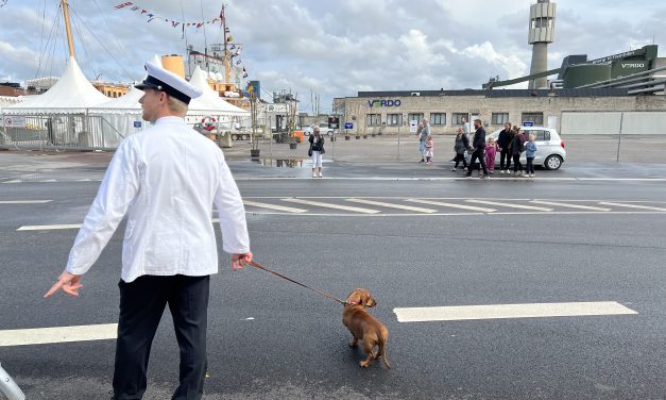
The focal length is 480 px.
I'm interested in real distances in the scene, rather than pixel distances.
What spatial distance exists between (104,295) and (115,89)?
65153 mm

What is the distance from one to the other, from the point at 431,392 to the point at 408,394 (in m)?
0.16

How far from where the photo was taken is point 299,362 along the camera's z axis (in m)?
3.52

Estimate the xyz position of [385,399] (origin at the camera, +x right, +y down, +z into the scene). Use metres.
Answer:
(0.33, 1.26, 3.05)

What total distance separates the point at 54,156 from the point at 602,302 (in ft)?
83.1

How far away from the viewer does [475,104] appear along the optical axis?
59.4 meters

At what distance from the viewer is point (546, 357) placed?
3568 mm

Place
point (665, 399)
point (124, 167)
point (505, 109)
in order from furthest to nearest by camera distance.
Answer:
point (505, 109)
point (665, 399)
point (124, 167)

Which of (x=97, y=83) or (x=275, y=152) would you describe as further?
(x=97, y=83)

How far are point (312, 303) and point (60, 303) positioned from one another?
7.86 feet

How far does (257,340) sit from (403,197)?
8275 mm

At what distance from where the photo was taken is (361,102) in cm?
6203

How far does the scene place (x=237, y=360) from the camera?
3.53m

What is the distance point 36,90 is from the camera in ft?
213

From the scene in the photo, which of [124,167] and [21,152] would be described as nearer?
[124,167]

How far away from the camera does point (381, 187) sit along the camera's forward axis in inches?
531

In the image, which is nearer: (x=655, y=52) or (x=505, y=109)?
(x=505, y=109)

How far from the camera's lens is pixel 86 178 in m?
15.4

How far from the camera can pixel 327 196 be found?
11.8 metres

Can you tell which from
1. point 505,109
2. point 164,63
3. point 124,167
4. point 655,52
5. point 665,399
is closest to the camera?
point 124,167

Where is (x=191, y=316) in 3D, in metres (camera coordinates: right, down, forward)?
(-0.76, 0.62, 2.58)

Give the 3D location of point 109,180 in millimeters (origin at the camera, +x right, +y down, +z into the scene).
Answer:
(-1063, -94, 2293)

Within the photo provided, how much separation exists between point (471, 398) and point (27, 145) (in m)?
31.7
